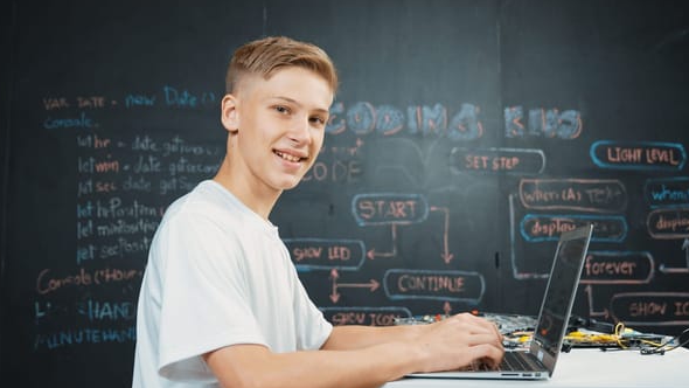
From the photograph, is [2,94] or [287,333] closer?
[287,333]

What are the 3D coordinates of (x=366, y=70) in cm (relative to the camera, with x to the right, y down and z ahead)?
(12, -68, 337)

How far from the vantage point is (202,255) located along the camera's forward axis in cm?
98

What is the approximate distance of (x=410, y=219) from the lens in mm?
3285

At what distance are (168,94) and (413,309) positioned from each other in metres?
1.74

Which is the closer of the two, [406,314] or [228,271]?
[228,271]

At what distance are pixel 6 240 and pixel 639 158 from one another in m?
3.41

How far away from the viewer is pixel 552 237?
3.30 metres

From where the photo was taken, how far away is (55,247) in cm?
317

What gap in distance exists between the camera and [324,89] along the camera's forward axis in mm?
1250

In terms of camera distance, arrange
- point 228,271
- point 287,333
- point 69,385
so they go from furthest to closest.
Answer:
point 69,385 → point 287,333 → point 228,271

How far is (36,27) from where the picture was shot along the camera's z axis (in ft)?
10.8

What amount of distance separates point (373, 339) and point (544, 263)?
85.6 inches

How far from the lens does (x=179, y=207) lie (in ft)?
3.51

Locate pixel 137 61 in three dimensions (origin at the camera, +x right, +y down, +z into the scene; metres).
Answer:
(-1.12, -0.71, 3.31)

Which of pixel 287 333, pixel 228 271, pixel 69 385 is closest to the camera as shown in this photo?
pixel 228 271

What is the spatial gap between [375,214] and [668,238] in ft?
5.33

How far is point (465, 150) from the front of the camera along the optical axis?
3330 millimetres

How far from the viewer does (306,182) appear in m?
3.27

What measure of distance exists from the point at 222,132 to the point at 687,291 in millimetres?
2669

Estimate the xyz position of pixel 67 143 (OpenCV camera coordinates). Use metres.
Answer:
(-1.46, -0.27, 3.22)

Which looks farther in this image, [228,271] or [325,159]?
[325,159]

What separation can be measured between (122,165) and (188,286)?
2.46 meters
